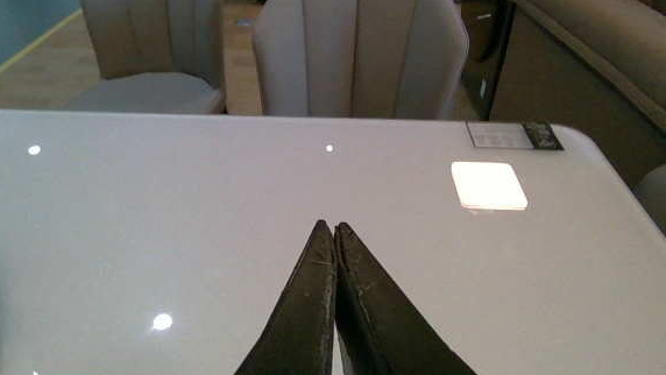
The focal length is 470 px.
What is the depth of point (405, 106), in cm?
109.0
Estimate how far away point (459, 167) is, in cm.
71.3
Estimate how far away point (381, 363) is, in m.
0.065
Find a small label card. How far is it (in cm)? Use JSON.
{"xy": [488, 134], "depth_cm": 79.0}
